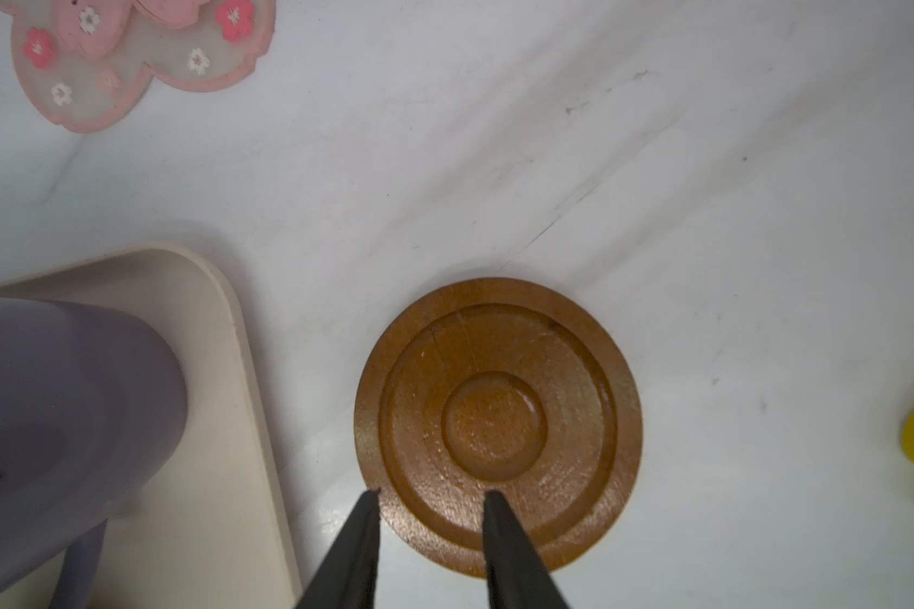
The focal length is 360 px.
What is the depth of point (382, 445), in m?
0.147
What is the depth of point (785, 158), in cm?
13.3
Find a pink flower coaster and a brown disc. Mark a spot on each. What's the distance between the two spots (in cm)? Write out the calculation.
Pink flower coaster: pixel (90, 48), depth ≈ 15.8 cm
Brown disc: pixel (498, 394), depth ≈ 14.6 cm
Gap in the image plane ≈ 22.3 cm
Depth gap = 15.8 - 14.6 = 1.2 cm
Distance = √(gap in the image plane² + depth gap²) = √(22.3² + 1.2²) = 22.3 cm
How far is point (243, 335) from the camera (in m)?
0.151
